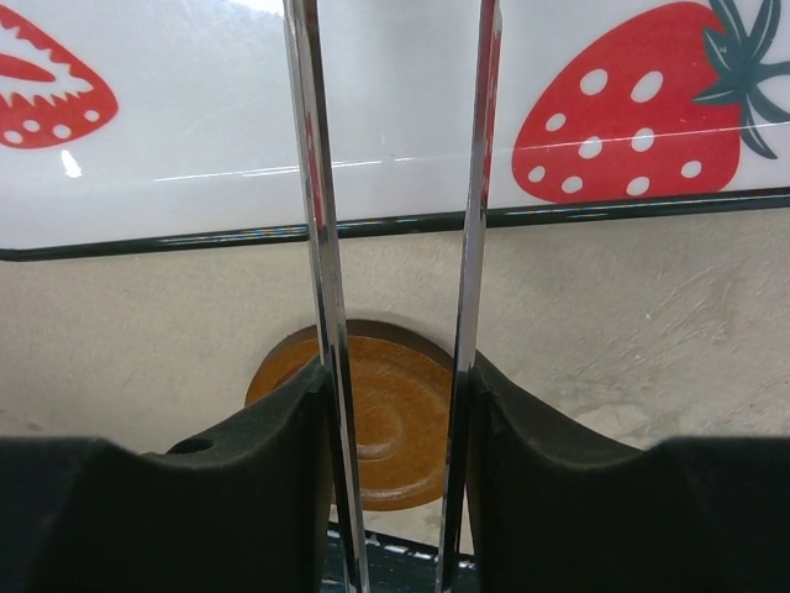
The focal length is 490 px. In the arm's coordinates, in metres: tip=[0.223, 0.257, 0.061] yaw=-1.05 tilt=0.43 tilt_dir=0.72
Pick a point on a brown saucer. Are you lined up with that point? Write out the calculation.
Brown saucer: at (401, 377)
Going straight down, the gripper lands at: (412, 284)
Offset right in the picture ≈ -0.004 m
Offset up in the picture ≈ -0.041 m
Picture right, in the arm's axes = (cos(yaw), sin(yaw)) = (cos(-1.05), sin(-1.05)) = (0.498, -0.867)
Picture up, in the arm's axes = (-sin(yaw), cos(yaw)) = (0.867, 0.498)
Move = offset right × picture right + offset up × picture up = -0.004 × (0.498, -0.867) + (-0.041) × (0.867, 0.498) = (-0.038, -0.017) m
Goal = tip + move = (0.223, 0.257) + (-0.038, -0.017) = (0.185, 0.240) m
Length of the move = √((-0.038)² + (-0.017)²) = 0.042 m
Lined up (within 0.02 m)? 0.042 ≥ 0.02, so no
